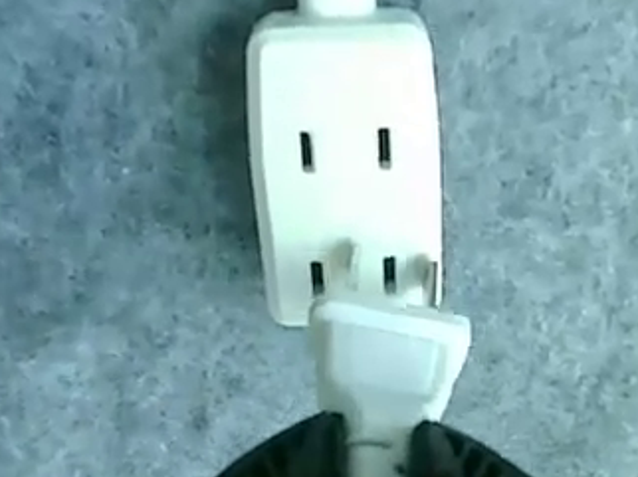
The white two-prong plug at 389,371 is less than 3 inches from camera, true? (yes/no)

No.

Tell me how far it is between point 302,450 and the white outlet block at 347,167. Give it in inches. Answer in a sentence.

That's roughly 2 inches.

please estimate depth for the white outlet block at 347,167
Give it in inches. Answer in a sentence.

I'd estimate 6 inches.

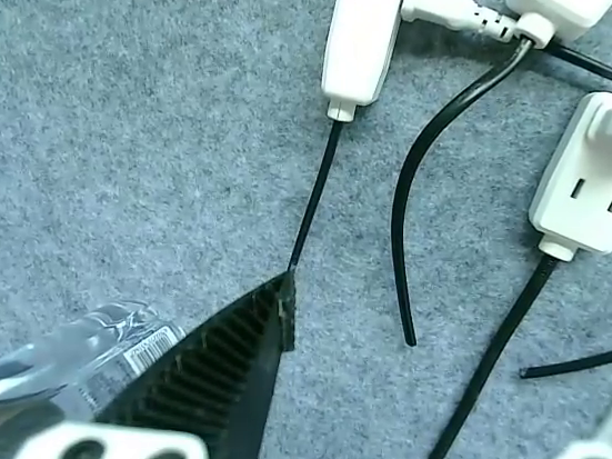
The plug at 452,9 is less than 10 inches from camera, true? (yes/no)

Yes.

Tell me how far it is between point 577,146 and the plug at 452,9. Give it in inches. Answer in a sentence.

That's roughly 2 inches.

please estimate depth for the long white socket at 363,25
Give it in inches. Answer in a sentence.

I'd estimate 6 inches.

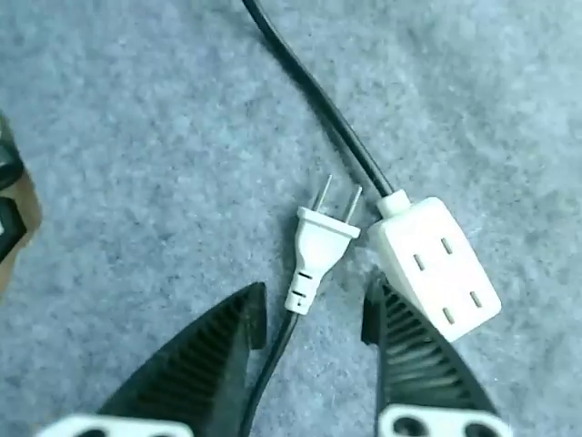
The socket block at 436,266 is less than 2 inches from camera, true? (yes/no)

No.

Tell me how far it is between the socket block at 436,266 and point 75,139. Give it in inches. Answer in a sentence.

That's roughly 5 inches.

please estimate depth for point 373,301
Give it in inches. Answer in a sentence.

I'd estimate 5 inches.

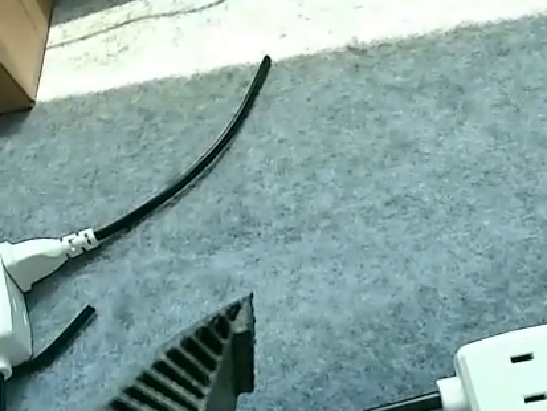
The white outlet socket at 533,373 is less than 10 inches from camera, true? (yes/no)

Yes.

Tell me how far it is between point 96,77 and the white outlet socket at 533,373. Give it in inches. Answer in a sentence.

That's roughly 10 inches.

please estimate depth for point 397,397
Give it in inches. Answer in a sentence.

I'd estimate 8 inches.

